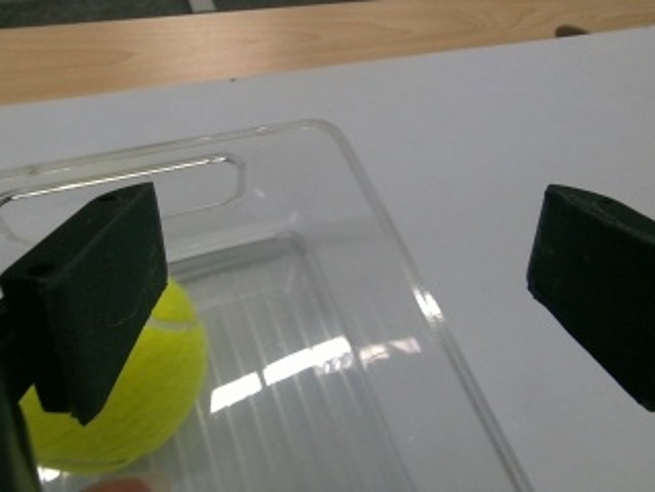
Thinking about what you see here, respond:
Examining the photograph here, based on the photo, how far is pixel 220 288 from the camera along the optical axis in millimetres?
207

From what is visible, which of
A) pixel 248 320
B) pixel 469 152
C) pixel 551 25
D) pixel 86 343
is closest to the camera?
pixel 86 343

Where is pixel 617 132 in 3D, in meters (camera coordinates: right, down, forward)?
(0.214, -0.084, 0.329)

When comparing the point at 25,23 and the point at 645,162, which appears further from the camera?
the point at 25,23

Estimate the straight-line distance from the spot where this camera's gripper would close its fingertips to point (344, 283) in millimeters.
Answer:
114

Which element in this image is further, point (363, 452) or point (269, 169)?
point (269, 169)

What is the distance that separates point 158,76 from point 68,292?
28.0cm

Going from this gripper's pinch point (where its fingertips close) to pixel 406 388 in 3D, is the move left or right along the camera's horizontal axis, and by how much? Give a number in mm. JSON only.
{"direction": "right", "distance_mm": 32}

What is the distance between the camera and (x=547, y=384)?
212 millimetres

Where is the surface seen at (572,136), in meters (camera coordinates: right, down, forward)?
(0.173, -0.078, 0.316)

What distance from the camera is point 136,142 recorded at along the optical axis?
9.61 inches

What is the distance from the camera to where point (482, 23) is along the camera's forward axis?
1.370 ft

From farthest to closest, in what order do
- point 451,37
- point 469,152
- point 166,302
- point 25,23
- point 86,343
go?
1. point 25,23
2. point 451,37
3. point 469,152
4. point 166,302
5. point 86,343

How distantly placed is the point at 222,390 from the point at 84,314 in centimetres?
12.4

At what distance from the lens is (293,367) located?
193 mm

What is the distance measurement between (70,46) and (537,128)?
0.332 meters

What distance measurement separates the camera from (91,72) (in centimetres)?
29.5

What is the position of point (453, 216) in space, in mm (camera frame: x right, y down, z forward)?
(72, -17, 257)

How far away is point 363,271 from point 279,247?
4.4cm

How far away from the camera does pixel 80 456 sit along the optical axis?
0.124m

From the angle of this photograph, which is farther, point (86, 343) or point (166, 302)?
point (166, 302)

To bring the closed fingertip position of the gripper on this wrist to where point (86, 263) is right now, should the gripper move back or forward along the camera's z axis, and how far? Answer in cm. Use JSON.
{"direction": "back", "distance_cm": 3.8}

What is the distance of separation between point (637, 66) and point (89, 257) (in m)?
0.466

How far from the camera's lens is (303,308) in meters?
0.209

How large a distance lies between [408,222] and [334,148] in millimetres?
92

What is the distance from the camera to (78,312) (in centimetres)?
6.8

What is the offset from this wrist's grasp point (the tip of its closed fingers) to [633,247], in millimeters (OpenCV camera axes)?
(48, 5, -35)
